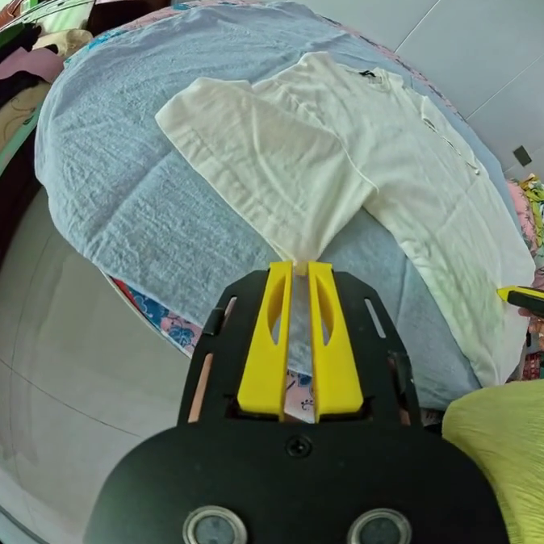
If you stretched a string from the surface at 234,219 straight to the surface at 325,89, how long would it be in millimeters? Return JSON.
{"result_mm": 354}

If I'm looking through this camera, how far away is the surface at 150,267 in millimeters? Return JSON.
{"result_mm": 182}

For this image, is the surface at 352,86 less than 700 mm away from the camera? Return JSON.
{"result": true}

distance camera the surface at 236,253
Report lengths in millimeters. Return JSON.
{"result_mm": 209}

